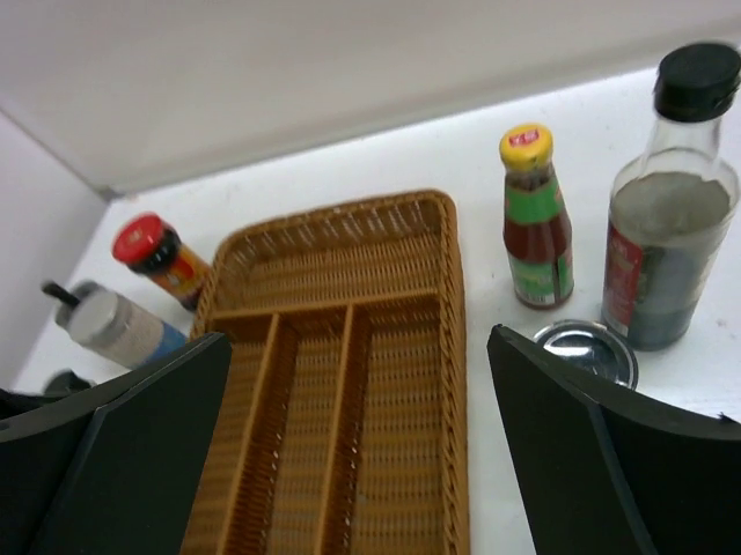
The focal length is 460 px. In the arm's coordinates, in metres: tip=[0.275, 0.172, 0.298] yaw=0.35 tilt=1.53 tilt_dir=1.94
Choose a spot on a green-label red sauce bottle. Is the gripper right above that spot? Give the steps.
Green-label red sauce bottle: pixel (536, 216)
Where the gripper would land: (502, 503)
Gap right in the image ≈ 0.075 m
Gap up in the image ≈ 0.156 m
Image right, in the arm's axes = (cos(yaw), sin(yaw)) = (cos(0.35), sin(0.35)) = (0.939, 0.343)
Image up, in the arm's axes = (-sin(yaw), cos(yaw)) = (-0.343, 0.939)
Move = gap right × image right + gap up × image up = 0.075 × (0.939, 0.343) + 0.156 × (-0.343, 0.939) = (0.017, 0.172) m
New position = tip + move = (0.275, 0.172) + (0.017, 0.172) = (0.292, 0.344) m
Length of the move = √(0.017² + 0.172²) = 0.173 m
Lined up (within 0.02 m)? 0.173 ≥ 0.02, so no
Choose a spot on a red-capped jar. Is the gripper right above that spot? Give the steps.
Red-capped jar: pixel (147, 245)
Where the gripper would land: (502, 503)
Gap right in the image ≈ -0.308 m
Gap up in the image ≈ 0.252 m
Image right, in the arm's axes = (cos(yaw), sin(yaw)) = (cos(0.35), sin(0.35)) = (0.939, 0.343)
Image up, in the arm's axes = (-sin(yaw), cos(yaw)) = (-0.343, 0.939)
Move = gap right × image right + gap up × image up = -0.308 × (0.939, 0.343) + 0.252 × (-0.343, 0.939) = (-0.376, 0.131) m
New position = tip + move = (0.275, 0.172) + (-0.376, 0.131) = (-0.101, 0.303) m
Length of the move = √((-0.376)² + 0.131²) = 0.398 m
Lined up (within 0.02 m)? 0.398 ≥ 0.02, so no
